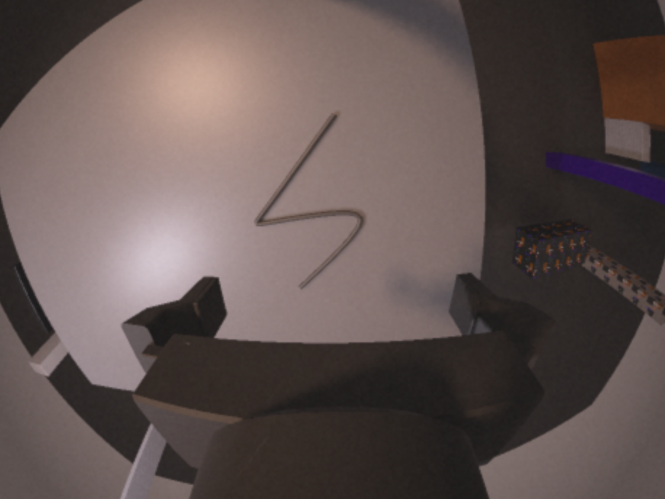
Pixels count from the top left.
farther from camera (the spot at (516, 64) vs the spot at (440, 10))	spot at (516, 64)
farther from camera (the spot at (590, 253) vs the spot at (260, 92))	spot at (590, 253)
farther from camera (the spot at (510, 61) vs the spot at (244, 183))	spot at (510, 61)
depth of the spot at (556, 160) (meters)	1.070
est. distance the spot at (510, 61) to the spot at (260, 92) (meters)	1.495
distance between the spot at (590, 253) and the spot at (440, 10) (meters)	1.921
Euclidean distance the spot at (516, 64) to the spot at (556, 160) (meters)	0.578
